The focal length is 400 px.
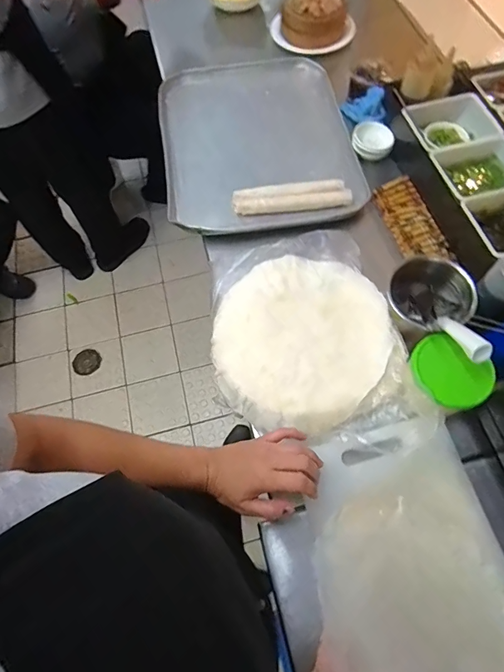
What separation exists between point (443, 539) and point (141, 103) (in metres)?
1.81

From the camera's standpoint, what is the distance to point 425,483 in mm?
503

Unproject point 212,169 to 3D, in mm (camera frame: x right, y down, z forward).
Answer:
(-75, -319, 763)

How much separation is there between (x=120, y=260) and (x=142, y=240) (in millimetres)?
124

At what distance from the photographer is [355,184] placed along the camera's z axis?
0.74 metres

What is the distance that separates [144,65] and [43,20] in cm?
44.5

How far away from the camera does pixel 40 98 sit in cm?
97.0

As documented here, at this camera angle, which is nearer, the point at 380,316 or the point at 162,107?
the point at 380,316

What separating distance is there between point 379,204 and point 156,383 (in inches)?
40.66

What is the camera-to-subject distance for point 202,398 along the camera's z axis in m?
1.42

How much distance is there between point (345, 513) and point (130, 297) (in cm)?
133.2

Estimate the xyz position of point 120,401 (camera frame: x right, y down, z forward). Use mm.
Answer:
(-475, 238, 1434)

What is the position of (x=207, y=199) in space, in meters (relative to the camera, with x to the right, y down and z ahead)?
(-0.082, -0.251, 0.730)

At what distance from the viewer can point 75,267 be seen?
1657mm

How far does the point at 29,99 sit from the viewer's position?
0.96 meters

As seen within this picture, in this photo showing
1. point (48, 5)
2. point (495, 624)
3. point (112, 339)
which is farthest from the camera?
point (112, 339)

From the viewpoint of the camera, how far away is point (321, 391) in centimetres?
54.9

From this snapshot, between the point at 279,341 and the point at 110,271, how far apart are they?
51.00 inches

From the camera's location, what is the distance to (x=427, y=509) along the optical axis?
49.4 cm

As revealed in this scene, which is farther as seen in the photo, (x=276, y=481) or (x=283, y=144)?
(x=283, y=144)

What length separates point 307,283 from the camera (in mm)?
623

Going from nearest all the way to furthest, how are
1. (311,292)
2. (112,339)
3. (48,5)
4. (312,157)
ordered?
(311,292)
(312,157)
(48,5)
(112,339)
